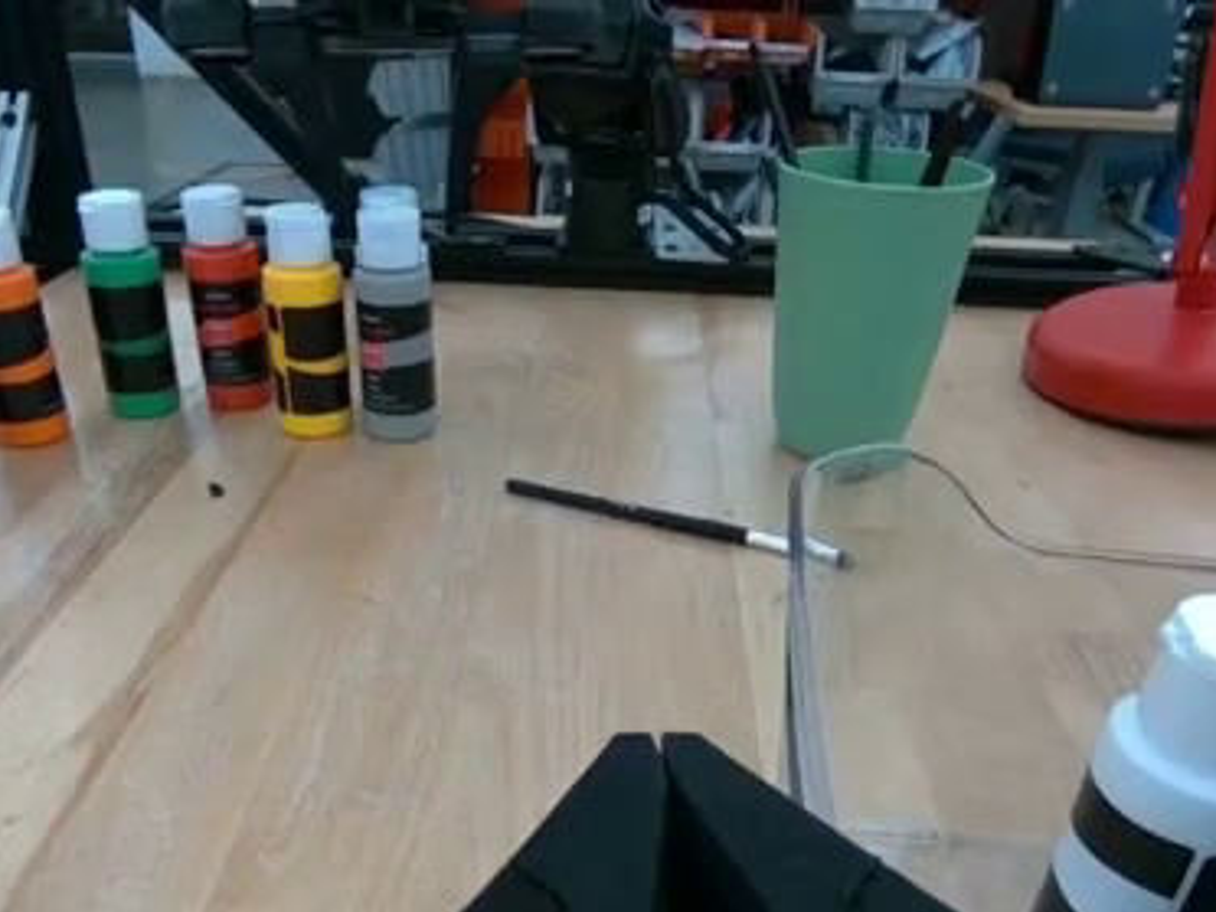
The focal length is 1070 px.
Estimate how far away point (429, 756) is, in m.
0.312
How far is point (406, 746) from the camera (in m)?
0.315
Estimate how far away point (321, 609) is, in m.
0.374
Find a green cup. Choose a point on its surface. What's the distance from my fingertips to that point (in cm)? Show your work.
Where the fingertips would meet: pixel (653, 778), depth ≈ 10.9 cm
Green cup: pixel (880, 295), depth ≈ 43.1 cm
Forward = object depth - fingertip depth = 43.1 - 10.9 = 32.2 cm
Right of the fingertips ≈ 12.4 cm
Down from the fingertips ≈ -14.1 cm
Distance = sqrt(forward^2 + right^2 + down^2) = sqrt(32.2^2 + 12.4^2 + (-14.1)^2) = 37.3 cm
